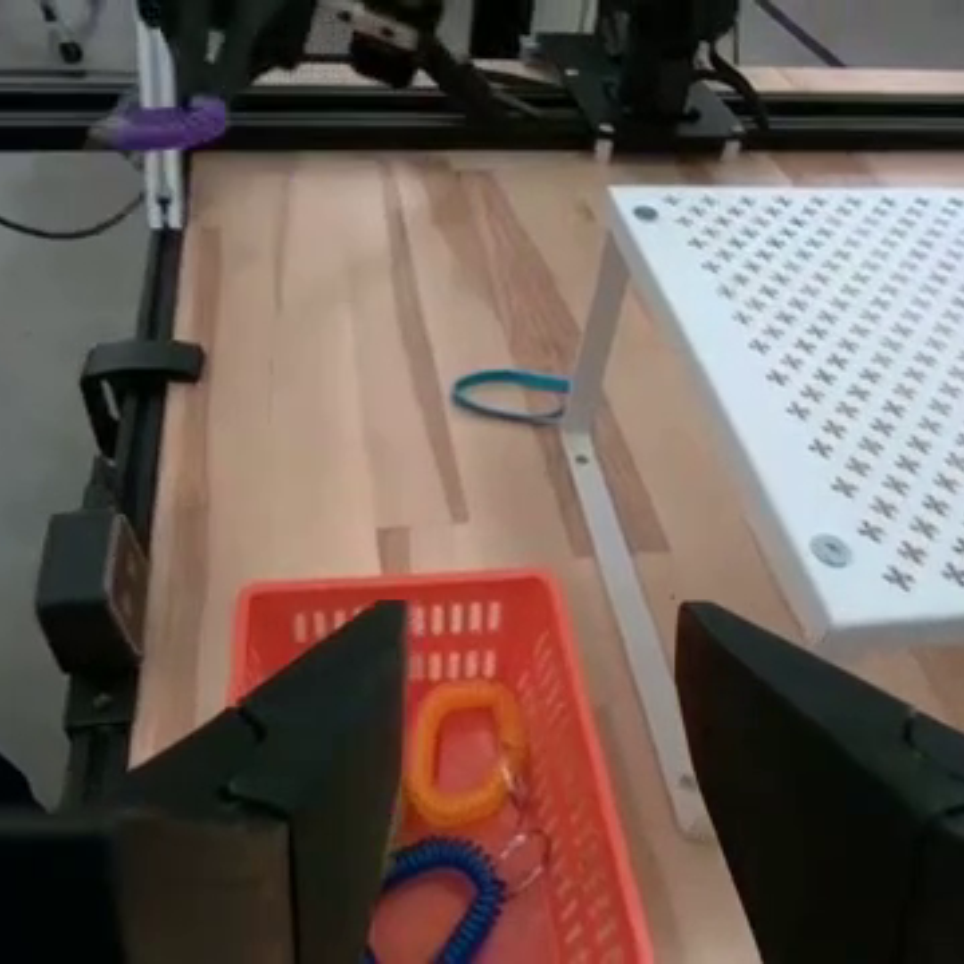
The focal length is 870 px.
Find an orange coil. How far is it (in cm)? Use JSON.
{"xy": [480, 694], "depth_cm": 32.5}
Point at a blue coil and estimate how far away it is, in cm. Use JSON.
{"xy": [435, 855], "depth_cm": 28.7}
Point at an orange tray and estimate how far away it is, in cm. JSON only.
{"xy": [488, 617], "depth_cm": 31.9}
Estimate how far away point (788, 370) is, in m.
0.278
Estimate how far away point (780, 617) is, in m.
0.382
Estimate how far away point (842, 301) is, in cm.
30.9
